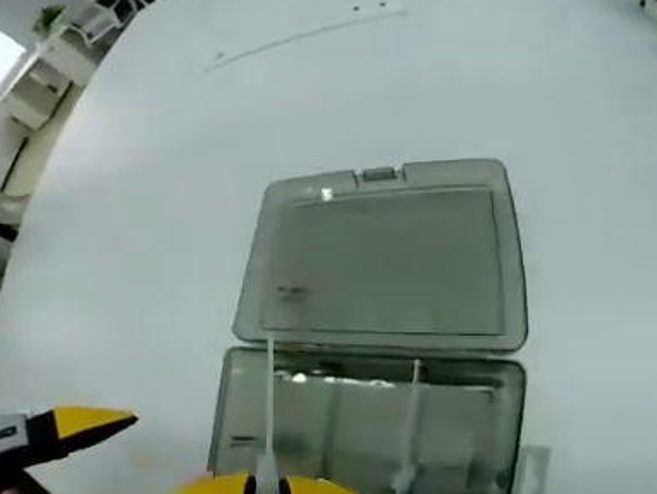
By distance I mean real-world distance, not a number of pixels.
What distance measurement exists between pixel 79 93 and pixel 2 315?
391.5 centimetres

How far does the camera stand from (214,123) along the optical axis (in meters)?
0.381

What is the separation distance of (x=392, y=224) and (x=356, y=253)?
2.9 centimetres

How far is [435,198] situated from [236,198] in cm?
17.4

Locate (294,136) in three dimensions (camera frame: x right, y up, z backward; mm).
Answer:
(-27, 101, -320)

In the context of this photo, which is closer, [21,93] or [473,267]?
[473,267]

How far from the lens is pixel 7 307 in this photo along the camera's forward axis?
449 millimetres

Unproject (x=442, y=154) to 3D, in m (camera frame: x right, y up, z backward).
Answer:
(0.086, 0.071, -0.258)

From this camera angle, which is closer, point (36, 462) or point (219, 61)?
point (36, 462)

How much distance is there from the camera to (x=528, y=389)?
0.173m

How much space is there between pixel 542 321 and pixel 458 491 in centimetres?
10.8

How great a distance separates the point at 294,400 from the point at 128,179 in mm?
354

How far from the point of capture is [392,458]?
0.181 meters

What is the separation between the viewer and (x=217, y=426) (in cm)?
18.0

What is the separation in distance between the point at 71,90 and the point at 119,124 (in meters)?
4.441

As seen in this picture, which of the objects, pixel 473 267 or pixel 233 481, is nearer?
pixel 233 481

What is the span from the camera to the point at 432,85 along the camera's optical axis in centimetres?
29.1

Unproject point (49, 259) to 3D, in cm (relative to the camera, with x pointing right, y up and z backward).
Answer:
(-41.2, 0.0, -42.8)

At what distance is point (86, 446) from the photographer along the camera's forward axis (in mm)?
145

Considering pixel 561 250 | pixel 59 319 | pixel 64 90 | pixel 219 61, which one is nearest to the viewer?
pixel 561 250

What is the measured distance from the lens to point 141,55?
2.016 ft

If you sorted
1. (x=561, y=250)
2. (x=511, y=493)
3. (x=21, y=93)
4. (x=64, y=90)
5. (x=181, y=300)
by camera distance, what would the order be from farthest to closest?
(x=64, y=90) → (x=21, y=93) → (x=181, y=300) → (x=561, y=250) → (x=511, y=493)

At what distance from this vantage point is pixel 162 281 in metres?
0.307
